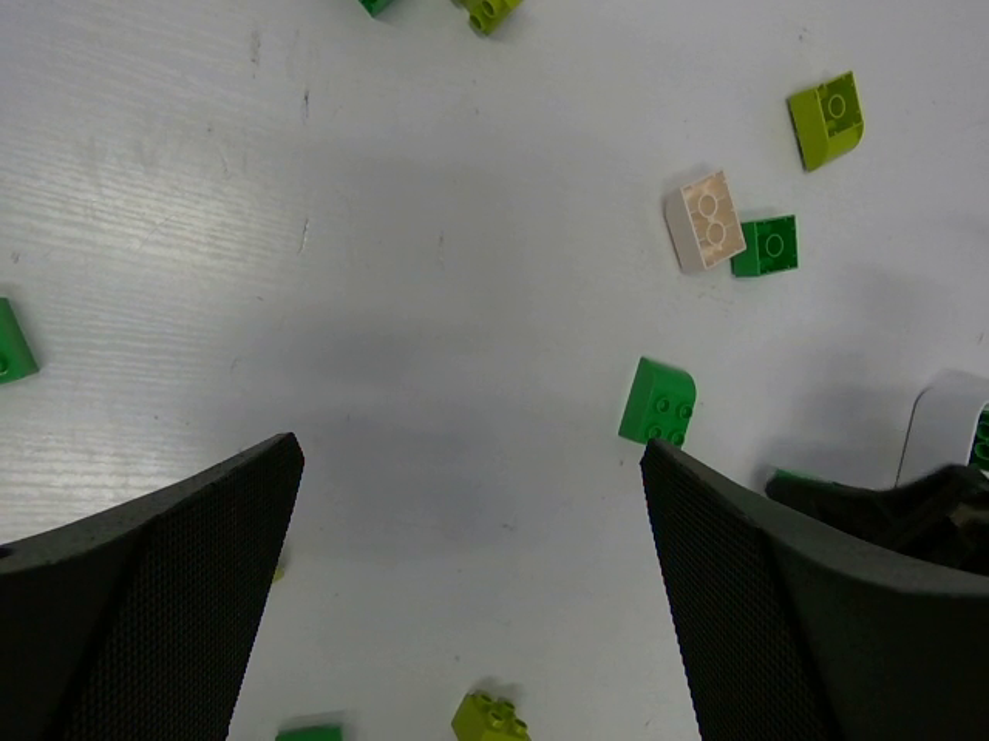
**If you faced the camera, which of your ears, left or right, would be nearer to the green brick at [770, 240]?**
left

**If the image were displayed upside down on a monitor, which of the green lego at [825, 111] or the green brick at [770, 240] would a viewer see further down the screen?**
the green lego

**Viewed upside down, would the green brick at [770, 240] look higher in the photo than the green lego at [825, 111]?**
yes

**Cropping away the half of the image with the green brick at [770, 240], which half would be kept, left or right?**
left

